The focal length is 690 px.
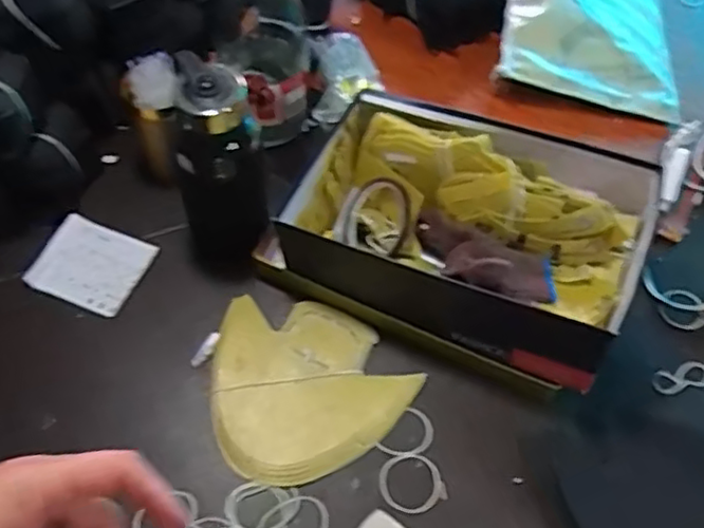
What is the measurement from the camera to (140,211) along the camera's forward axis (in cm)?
79.1

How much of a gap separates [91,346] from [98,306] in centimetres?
4.7

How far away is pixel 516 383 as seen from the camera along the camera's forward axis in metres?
0.68

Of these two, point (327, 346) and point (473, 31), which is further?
point (473, 31)

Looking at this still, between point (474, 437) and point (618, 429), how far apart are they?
0.14m

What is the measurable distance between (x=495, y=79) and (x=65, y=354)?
592 mm

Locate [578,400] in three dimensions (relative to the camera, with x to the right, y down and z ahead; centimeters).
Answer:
(22.1, 13.3, 67.6)

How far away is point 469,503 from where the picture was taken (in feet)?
2.09

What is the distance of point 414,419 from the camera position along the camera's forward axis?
26.57 inches

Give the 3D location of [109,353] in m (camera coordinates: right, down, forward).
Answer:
(-0.244, 0.090, 0.698)

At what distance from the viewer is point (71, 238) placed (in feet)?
2.50

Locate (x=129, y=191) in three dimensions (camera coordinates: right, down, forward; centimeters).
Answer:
(-26.0, -8.5, 81.2)

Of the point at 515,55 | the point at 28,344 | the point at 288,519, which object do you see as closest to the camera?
the point at 288,519

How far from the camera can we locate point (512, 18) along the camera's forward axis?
89.8 cm

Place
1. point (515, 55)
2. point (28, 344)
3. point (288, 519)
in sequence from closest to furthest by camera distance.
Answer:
1. point (288, 519)
2. point (28, 344)
3. point (515, 55)

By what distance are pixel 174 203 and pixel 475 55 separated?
0.45 meters

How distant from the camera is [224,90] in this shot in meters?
0.60

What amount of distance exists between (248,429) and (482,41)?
23.50 inches

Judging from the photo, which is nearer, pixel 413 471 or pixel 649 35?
pixel 413 471

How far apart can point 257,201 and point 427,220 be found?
181mm

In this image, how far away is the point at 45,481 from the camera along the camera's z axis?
0.32m

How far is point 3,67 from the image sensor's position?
0.66 meters

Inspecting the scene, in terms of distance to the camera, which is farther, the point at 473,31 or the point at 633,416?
the point at 473,31
